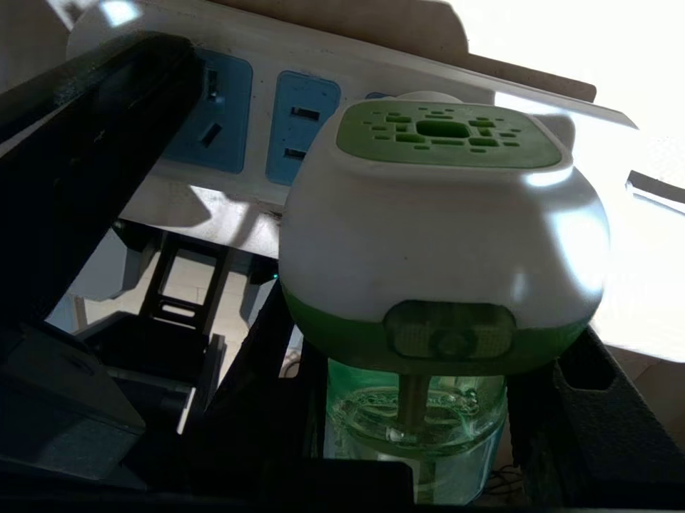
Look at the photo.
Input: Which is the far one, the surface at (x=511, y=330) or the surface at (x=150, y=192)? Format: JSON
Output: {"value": "surface at (x=150, y=192)"}
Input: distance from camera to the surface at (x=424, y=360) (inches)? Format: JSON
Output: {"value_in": 2.8}
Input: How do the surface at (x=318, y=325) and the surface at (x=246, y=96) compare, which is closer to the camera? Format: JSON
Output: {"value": "surface at (x=318, y=325)"}
